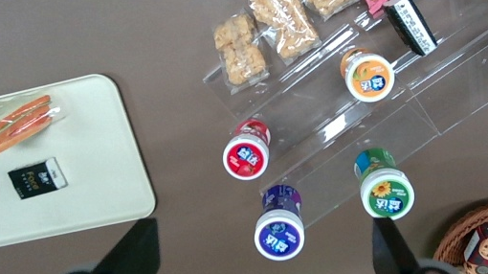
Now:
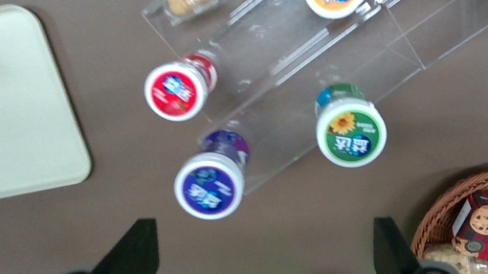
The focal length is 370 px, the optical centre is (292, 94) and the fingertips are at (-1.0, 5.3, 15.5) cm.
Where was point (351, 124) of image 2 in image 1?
[387, 190]
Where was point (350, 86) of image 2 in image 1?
[382, 151]
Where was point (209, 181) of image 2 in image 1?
[280, 232]
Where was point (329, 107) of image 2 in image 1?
[370, 177]
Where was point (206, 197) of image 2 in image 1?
[277, 244]
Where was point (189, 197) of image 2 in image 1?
[265, 244]
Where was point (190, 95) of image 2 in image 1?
[257, 160]
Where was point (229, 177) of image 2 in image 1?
[295, 229]
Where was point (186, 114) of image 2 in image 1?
[254, 175]
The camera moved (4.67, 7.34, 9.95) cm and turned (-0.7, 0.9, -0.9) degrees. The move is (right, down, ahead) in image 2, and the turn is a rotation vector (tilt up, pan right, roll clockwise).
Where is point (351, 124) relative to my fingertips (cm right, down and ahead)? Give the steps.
In image 1: (387, 190)
Lens distortion: small
Without the rotation = (387, 190) rotated by (0.7, -0.9, 0.9) degrees = (379, 186)
Shift in y = 186 - 124 = 62 px
Pixels from centre = 186 - 94 = 92 px
Depth = (focal length · move down - pixels from centre · move ahead) / shift = (370 · 7.34 - 92 · 9.95) / 62 = (2715.8 - 915.4) / 62 = 1800.4 / 62 = 29.0 cm
Right of the camera = (x - centre x) · depth / focal length = (351 - 292) · 29.0 / 370 = 4.6 cm
Down from the camera = (y - centre y) · depth / focal length = (124 - 94) · 29.0 / 370 = 2.4 cm
Offset = (right, down, depth) - fingertips = (4.6, 2.4, 29.0) - (-1.0, 5.3, 15.5) = (5.6, -2.9, 13.5) cm
Between the fingers? no
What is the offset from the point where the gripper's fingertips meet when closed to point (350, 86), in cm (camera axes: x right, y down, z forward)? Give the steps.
In image 1: (382, 151)
Lens distortion: small
Without the rotation = (382, 151) rotated by (0.7, -0.9, 0.9) degrees = (375, 148)
Shift in y = 148 - 86 = 62 px
Pixels from centre = 148 - 94 = 54 px
Depth = (focal length · move down - pixels from centre · move ahead) / shift = (370 · 7.34 - 54 · 9.95) / 62 = (2715.8 - 537.3) / 62 = 2178.5 / 62 = 35.1 cm
Right of the camera = (x - centre x) · depth / focal length = (350 - 292) · 35.1 / 370 = 5.5 cm
Down from the camera = (y - centre y) · depth / focal length = (86 - 94) · 35.1 / 370 = -0.8 cm
Offset = (right, down, depth) - fingertips = (5.5, -0.8, 35.1) - (-1.0, 5.3, 15.5) = (6.5, -6.1, 19.6) cm
Between the fingers? no
